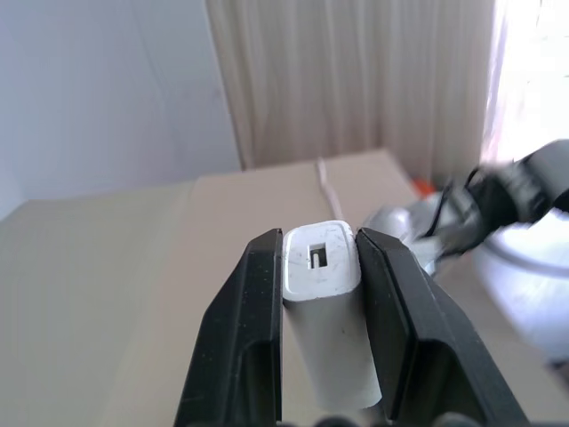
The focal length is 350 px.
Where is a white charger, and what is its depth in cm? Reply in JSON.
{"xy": [328, 307], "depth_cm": 8.2}
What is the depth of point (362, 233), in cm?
9.5
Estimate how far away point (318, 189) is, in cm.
62.6
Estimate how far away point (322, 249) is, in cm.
9.7
